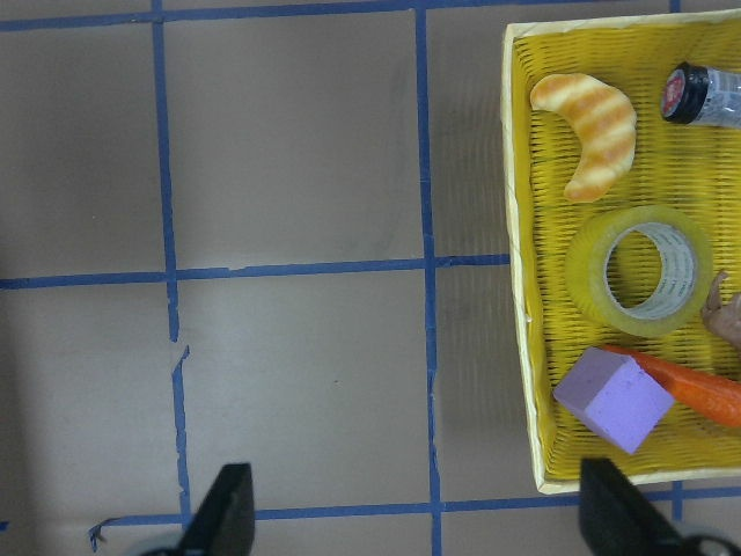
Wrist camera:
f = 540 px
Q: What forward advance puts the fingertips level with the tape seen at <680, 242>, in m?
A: 0.310 metres or so.
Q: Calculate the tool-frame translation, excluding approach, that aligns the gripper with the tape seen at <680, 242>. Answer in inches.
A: Go 9.8 inches to the right and 2.3 inches up.
